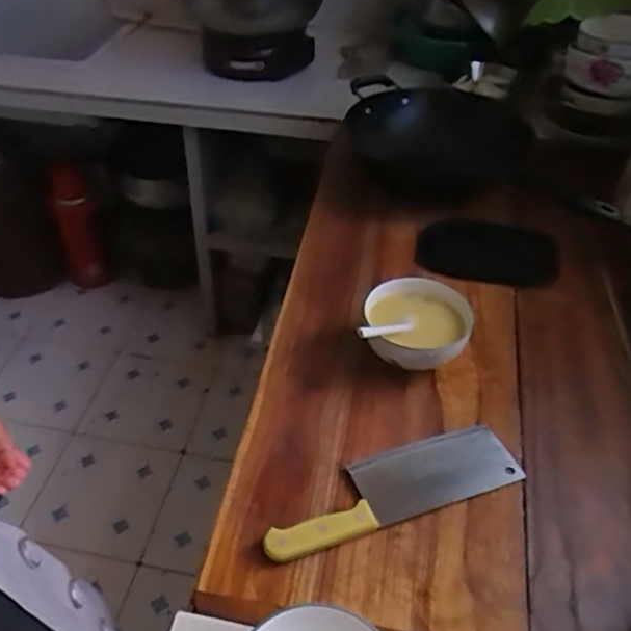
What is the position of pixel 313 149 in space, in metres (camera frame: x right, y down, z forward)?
(-0.006, -0.400, 1.490)

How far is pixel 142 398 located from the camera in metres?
1.721

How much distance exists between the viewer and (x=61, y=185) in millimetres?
1827

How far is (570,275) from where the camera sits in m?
0.889

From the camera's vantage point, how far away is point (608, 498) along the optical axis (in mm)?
661

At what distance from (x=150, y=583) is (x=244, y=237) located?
90.5cm

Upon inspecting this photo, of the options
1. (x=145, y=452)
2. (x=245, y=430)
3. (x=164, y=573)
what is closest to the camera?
(x=245, y=430)

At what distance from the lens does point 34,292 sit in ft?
6.565

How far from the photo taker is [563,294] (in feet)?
2.885

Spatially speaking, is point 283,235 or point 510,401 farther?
point 283,235

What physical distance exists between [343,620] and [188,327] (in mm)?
1475

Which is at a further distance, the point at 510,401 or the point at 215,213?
the point at 215,213

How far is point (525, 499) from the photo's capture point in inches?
25.49

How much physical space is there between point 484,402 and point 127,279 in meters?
1.475

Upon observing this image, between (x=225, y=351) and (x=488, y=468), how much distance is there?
1250mm

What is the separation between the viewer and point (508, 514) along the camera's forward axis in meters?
0.632

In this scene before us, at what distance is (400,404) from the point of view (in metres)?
0.749

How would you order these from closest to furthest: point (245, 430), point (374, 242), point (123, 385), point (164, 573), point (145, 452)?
point (245, 430) → point (374, 242) → point (164, 573) → point (145, 452) → point (123, 385)

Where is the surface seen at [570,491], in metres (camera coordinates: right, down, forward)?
(0.272, 0.188, 0.662)

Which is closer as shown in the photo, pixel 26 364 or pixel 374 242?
pixel 374 242

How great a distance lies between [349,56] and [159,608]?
136.2 centimetres

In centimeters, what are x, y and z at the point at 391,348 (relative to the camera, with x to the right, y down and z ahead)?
(9.0, 4.0, 73.2)

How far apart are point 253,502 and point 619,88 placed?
3.026 feet
